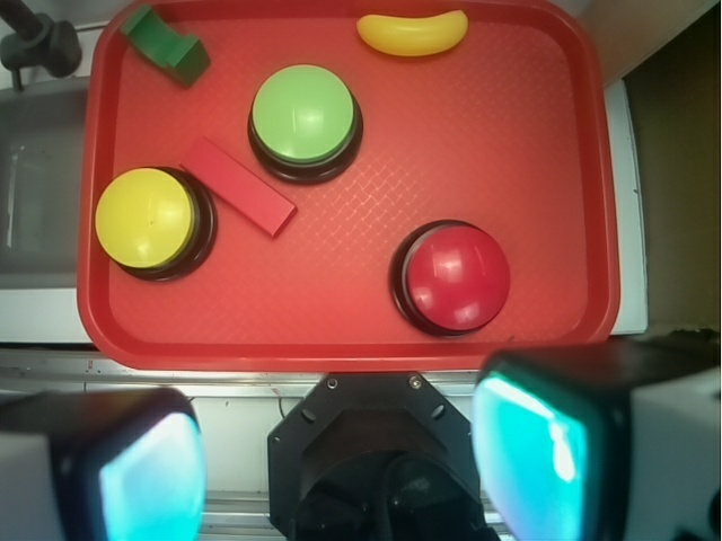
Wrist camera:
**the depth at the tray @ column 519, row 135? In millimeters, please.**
The tray @ column 519, row 135 is at a depth of 293 mm.

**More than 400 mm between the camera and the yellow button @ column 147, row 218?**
No

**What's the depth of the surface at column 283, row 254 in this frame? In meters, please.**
From the viewpoint of this photo, the surface at column 283, row 254 is 0.285 m away.

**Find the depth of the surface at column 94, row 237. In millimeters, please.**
In camera coordinates, the surface at column 94, row 237 has a depth of 272 mm.

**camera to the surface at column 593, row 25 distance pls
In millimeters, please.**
From the viewpoint of this photo, the surface at column 593, row 25 is 283 mm away.

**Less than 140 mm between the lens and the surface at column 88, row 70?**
No

